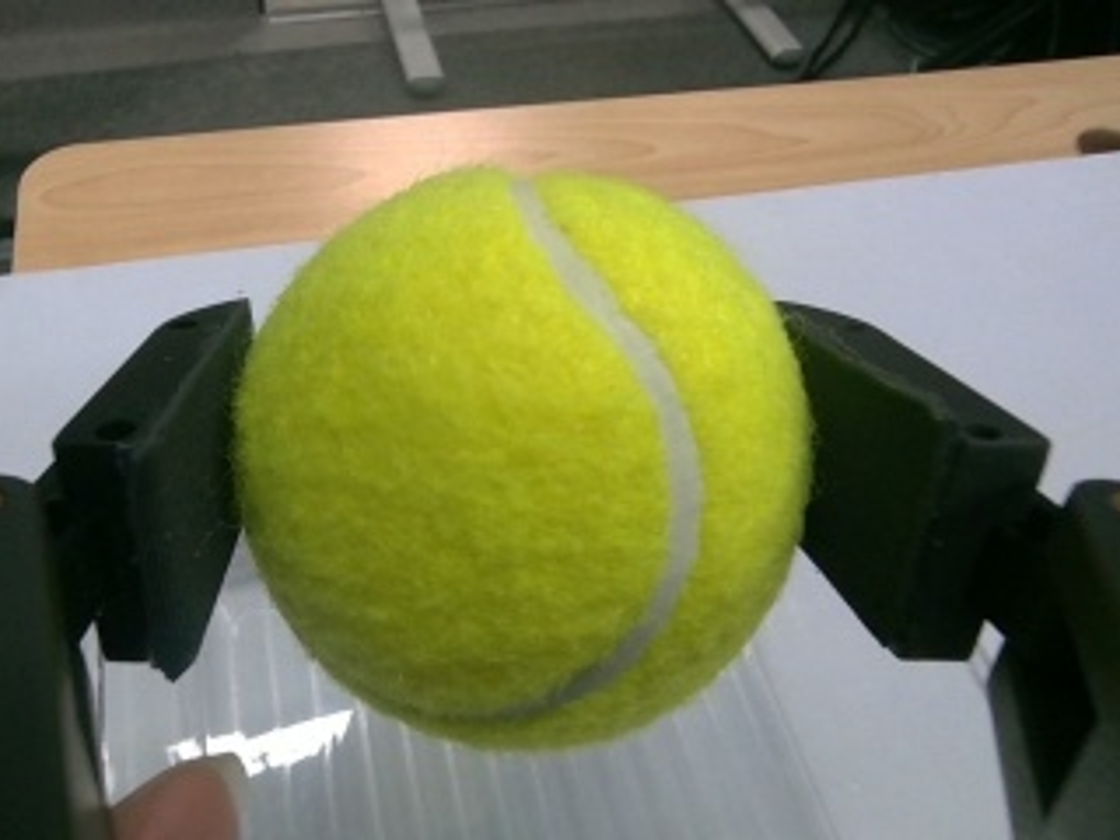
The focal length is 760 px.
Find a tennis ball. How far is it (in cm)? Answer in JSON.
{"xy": [519, 456], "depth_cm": 7.3}
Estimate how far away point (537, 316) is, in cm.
7.4
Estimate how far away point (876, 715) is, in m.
0.21
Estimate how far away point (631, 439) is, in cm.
7.3
